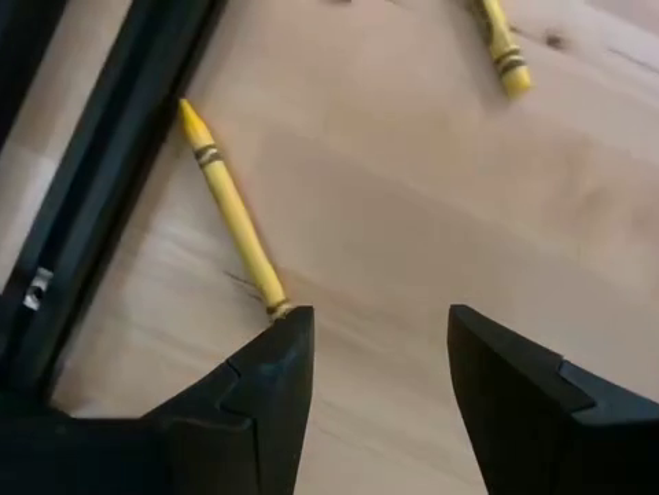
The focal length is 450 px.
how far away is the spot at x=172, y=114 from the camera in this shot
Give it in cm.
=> About 16.3 cm from the camera.
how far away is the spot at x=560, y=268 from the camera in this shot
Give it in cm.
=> About 16.0 cm from the camera.
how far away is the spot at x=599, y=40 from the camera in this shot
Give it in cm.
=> About 15.9 cm from the camera.
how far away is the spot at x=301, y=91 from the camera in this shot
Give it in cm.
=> About 16.3 cm from the camera.
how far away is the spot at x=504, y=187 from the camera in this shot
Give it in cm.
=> About 16.1 cm from the camera.
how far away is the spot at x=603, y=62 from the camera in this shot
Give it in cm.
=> About 15.9 cm from the camera.
